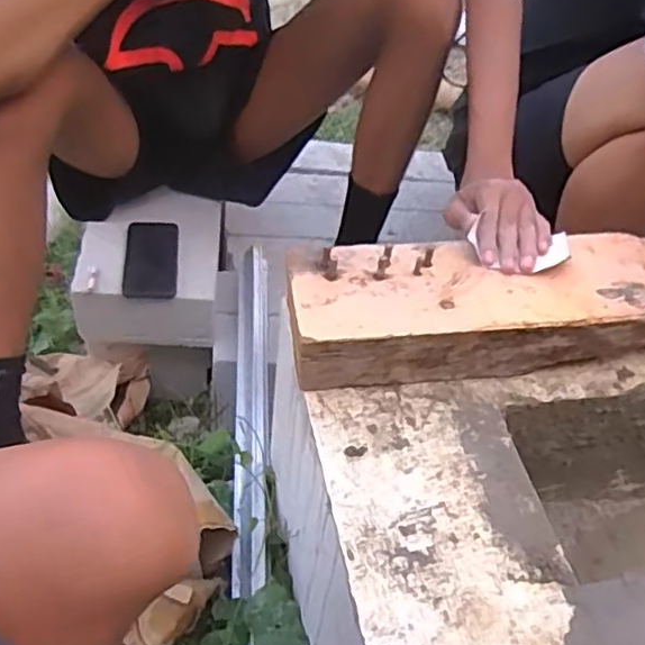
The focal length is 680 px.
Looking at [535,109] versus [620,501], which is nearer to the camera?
[620,501]

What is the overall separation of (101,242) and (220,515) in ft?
1.819

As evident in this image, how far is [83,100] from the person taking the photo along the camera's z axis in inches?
30.67

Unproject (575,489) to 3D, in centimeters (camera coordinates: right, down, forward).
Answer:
(27.7, 18.7, 75.5)

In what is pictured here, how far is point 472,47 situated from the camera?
0.875 metres

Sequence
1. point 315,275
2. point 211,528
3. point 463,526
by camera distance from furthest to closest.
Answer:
point 211,528
point 315,275
point 463,526

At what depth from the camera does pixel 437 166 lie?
1.565m

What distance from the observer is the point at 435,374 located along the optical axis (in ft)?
1.973

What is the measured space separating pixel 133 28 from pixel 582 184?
60.6cm

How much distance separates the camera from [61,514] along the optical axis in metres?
0.331

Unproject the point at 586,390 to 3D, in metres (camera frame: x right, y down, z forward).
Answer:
(0.233, 0.063, 0.620)

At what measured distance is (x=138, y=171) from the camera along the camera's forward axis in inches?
41.90

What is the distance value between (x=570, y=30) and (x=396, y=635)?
0.853 m

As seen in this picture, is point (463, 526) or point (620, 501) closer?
point (463, 526)

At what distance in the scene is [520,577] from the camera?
0.476m

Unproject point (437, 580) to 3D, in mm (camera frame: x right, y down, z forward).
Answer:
(80, 182, 468)

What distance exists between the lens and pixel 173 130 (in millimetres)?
1015

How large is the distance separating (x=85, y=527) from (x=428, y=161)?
137.6cm

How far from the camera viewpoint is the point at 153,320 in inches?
40.09

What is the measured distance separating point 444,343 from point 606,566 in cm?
35.8

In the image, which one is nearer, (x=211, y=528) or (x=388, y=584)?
(x=388, y=584)

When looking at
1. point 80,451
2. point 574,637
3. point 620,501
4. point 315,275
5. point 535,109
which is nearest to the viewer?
point 80,451

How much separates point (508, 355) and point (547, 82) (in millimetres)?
570
